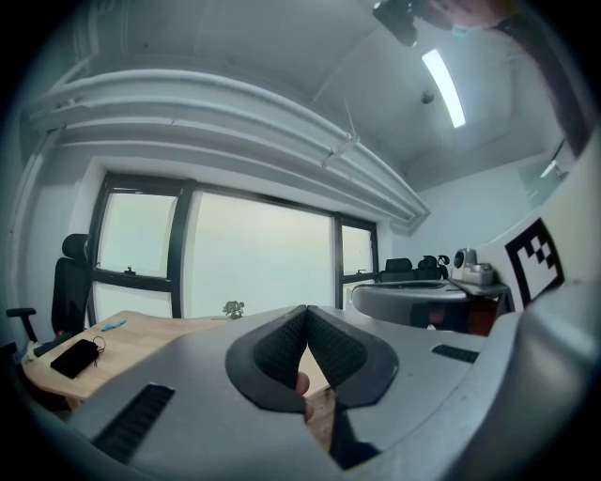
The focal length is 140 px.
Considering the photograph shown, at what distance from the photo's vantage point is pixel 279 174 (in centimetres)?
116.9

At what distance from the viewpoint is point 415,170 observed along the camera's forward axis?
8.010 ft

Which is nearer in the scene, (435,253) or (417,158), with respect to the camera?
(435,253)

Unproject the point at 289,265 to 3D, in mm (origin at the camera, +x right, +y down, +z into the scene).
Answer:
(-147, 277, 1479)

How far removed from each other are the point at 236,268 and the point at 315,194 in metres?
1.028

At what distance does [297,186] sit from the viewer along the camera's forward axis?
1248 mm

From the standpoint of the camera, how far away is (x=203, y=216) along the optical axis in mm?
1097

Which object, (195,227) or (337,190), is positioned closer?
(195,227)

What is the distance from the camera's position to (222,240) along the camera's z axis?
1160 mm

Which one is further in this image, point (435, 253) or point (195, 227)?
point (435, 253)

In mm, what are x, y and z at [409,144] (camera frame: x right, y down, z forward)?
(2025, -1818, 2011)

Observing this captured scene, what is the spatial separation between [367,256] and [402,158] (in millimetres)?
2309

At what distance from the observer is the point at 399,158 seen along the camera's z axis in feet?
8.008

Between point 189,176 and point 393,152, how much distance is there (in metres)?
3.356

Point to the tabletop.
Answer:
(132,339)

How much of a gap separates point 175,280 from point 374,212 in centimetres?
233.5

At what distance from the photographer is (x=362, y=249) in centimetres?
210.2

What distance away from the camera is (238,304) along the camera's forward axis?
695 millimetres
